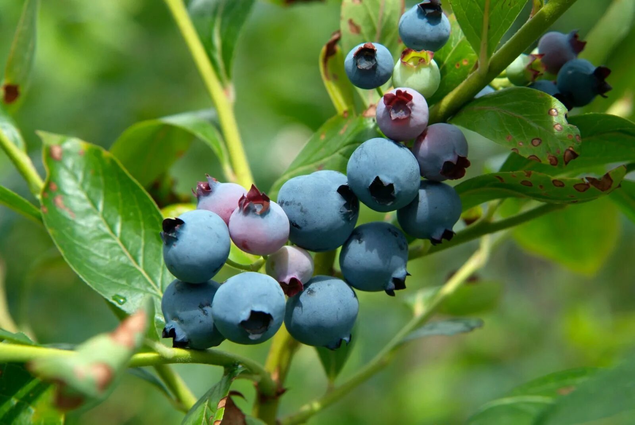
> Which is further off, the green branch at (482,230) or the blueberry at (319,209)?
The more distant is the green branch.
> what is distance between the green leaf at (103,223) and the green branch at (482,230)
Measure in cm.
Approximately 8.5 cm.
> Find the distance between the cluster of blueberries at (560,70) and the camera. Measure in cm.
Approximately 21.1 cm.
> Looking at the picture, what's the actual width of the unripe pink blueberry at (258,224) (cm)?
1.1 cm
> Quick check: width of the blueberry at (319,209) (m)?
Approximately 0.015 m.
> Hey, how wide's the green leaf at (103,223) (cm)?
Just about 2.3 cm.
